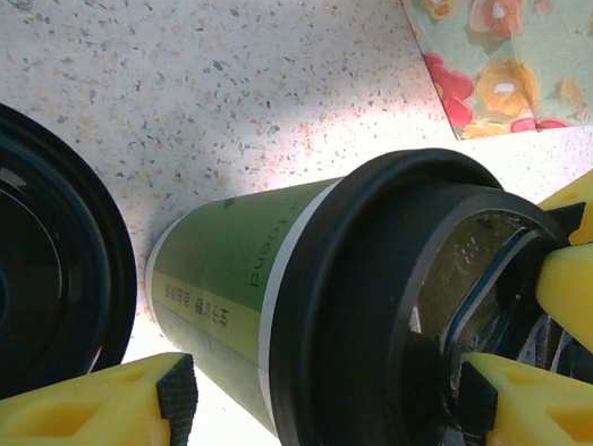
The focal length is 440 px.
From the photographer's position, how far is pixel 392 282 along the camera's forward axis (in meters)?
0.077

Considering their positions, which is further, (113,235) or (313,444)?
(113,235)

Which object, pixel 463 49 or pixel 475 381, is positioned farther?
pixel 463 49

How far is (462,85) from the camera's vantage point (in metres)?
0.274

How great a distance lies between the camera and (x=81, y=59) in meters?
0.158

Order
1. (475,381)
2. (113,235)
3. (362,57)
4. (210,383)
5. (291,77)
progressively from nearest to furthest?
(475,381) → (113,235) → (210,383) → (291,77) → (362,57)

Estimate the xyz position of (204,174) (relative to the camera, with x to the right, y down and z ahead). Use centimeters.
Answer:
(-3.9, -2.1, 19.0)

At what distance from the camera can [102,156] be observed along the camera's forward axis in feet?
0.539

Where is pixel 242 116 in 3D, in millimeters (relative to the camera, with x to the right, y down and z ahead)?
(-24, -48, 200)

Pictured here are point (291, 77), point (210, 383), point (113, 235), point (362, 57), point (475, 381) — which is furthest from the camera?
point (362, 57)

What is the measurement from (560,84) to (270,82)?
16.0 centimetres

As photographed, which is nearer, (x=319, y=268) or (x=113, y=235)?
(x=319, y=268)

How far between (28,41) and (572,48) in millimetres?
241

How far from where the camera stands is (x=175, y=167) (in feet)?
0.596

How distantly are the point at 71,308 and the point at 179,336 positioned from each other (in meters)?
0.040

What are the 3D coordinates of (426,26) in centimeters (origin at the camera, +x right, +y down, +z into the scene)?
(8.0, -12.0, 26.3)

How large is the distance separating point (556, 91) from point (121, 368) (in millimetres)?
257

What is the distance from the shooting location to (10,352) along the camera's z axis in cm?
11.2

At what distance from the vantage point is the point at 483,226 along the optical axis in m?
0.093

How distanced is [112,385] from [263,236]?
4.3 centimetres

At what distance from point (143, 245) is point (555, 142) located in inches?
15.73

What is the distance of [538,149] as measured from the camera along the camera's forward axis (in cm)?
38.9

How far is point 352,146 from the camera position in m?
0.243
